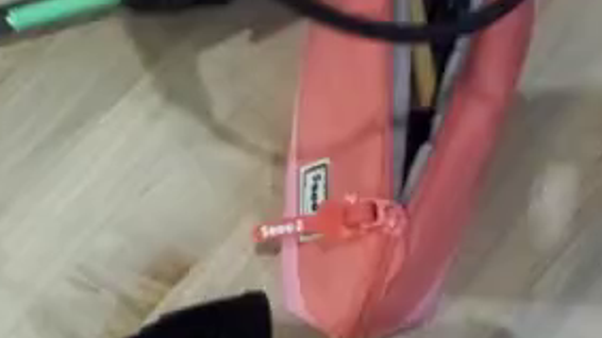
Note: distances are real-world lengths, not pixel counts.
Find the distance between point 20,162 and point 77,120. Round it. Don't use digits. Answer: four centimetres
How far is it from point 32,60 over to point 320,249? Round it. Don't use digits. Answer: twenty centimetres
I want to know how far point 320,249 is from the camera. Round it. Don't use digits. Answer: thirty-five centimetres
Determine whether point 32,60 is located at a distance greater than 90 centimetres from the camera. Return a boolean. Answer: false
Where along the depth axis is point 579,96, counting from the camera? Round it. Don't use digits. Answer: forty-three centimetres
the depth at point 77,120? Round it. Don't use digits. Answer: forty-one centimetres
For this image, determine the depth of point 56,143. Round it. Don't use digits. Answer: forty-one centimetres
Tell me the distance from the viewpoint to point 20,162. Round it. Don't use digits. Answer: forty-one centimetres
